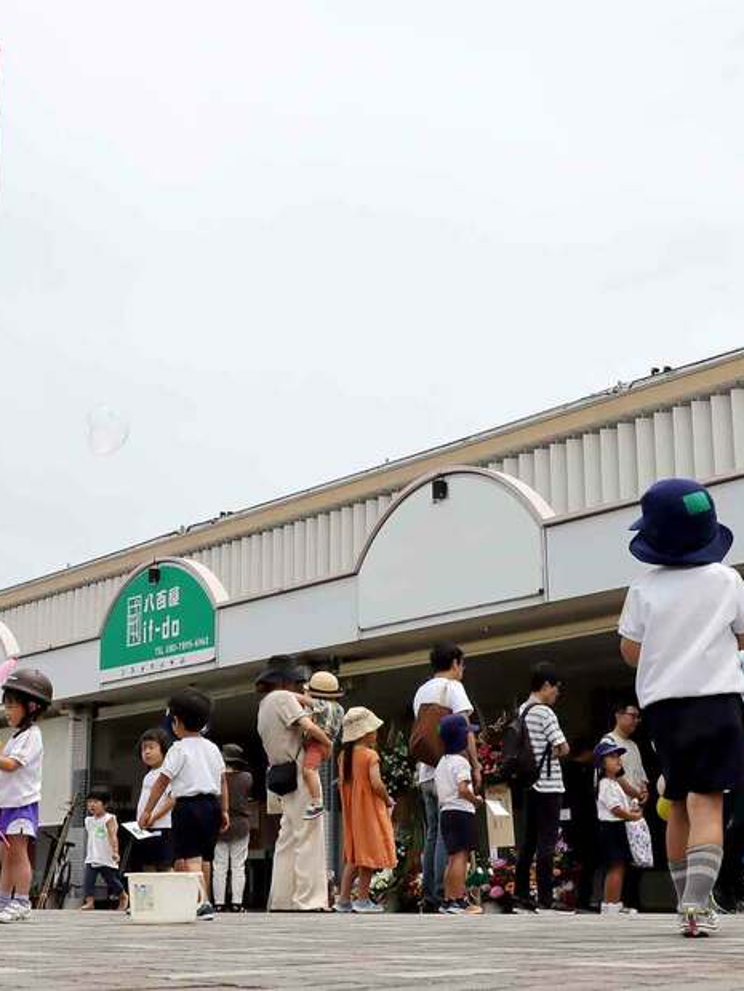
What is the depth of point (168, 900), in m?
7.328
